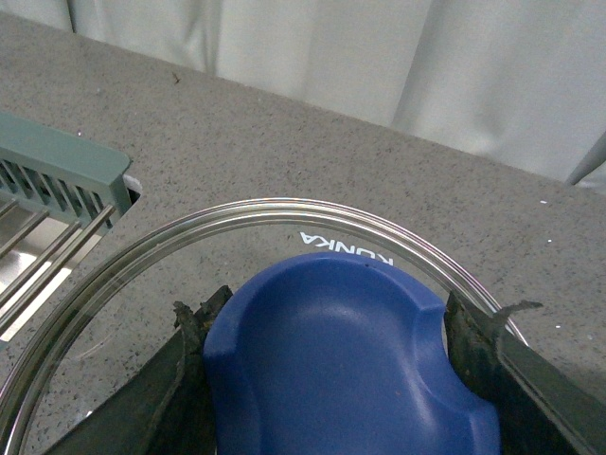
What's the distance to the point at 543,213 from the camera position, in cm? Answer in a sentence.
I'd say 34.2 cm.
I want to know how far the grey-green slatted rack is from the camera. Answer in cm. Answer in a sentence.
The grey-green slatted rack sits about 31.2 cm away.
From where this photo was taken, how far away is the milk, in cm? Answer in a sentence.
I can't tell, because I don't see any milk.
